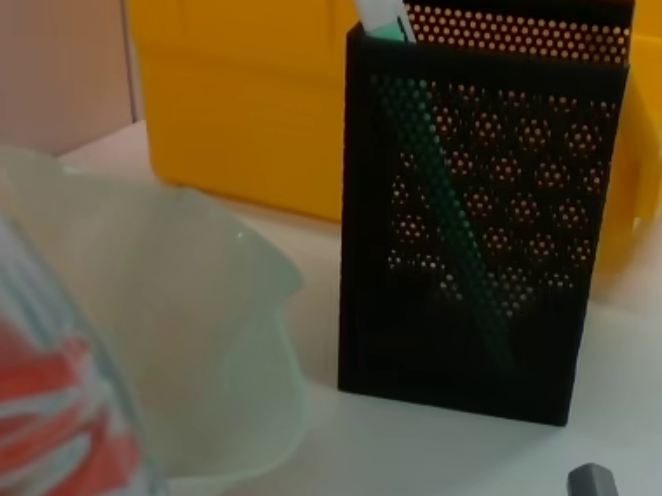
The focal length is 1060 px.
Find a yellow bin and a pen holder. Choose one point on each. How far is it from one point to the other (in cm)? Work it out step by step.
Yellow bin: at (241, 7), depth: about 38.7 cm
Pen holder: at (481, 126), depth: about 27.6 cm
Offset in the image plane: about 10.4 cm
Depth offset = 38.7 - 27.6 = 11.1 cm
Straight-line distance = sqrt(offset in the image plane^2 + depth offset^2) = sqrt(10.4^2 + 11.1^2) = 15.2 cm
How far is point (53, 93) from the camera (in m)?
0.46
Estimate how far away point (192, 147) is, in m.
0.43
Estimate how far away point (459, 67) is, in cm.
26.7
